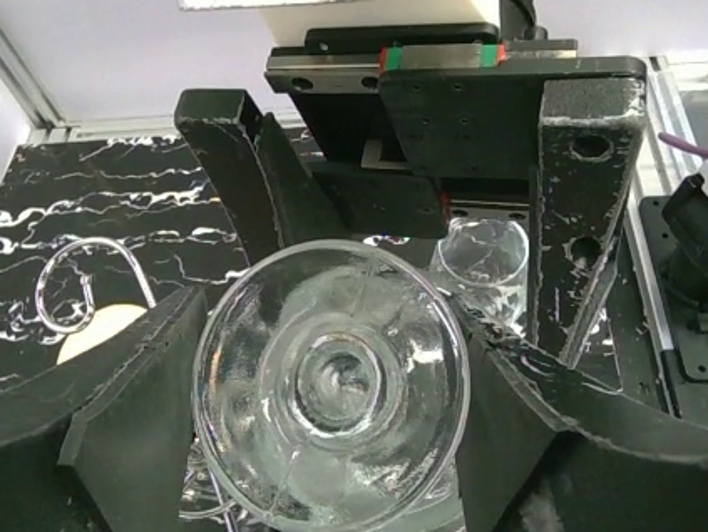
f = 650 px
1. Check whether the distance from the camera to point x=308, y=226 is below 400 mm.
yep
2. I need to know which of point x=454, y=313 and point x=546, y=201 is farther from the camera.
point x=546, y=201
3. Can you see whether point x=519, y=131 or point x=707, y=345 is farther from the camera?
point x=707, y=345
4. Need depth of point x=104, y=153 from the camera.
approx. 819 mm
